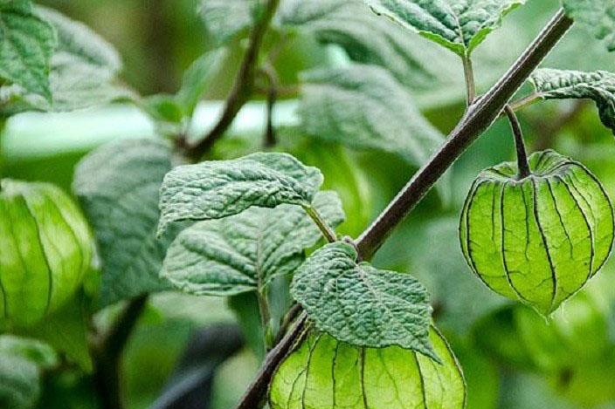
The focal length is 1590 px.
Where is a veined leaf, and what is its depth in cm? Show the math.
Position in the image: (246, 248)
Opposite edges: (164, 276), (342, 213)
Size in pixels = sqrt((342 - 164)**2 + (276 - 213)**2) = 189 px
Actual size ~ 4.3 cm
Distance from the camera = focal length * actual size / size in pixels = 1590 * 4.3 / 189 = 36.2 cm
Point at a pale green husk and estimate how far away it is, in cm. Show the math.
Position in the image: (367, 397)
Opposite edges: (269, 397), (465, 395)
Size in pixels = sqrt((465 - 269)**2 + (397 - 395)**2) = 196 px
Actual size ~ 3.8 cm
Distance from the camera = focal length * actual size / size in pixels = 1590 * 3.8 / 196 = 30.8 cm
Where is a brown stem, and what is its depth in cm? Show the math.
Position in the image: (464, 135)
Opposite edges: (359, 252), (567, 17)
Size in pixels = sqrt((567 - 359)**2 + (252 - 17)**2) = 314 px
Actual size ~ 6.2 cm
Distance from the camera = focal length * actual size / size in pixels = 1590 * 6.2 / 314 = 31.4 cm
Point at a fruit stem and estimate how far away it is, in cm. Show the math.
Position in the image: (518, 144)
Opposite edges: (507, 105), (526, 177)
Size in pixels = sqrt((526 - 507)**2 + (177 - 105)**2) = 74 px
Actual size ~ 1.5 cm
Distance from the camera = focal length * actual size / size in pixels = 1590 * 1.5 / 74 = 32.2 cm
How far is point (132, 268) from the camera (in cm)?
39.4
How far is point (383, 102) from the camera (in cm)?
42.0
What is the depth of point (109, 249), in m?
0.398
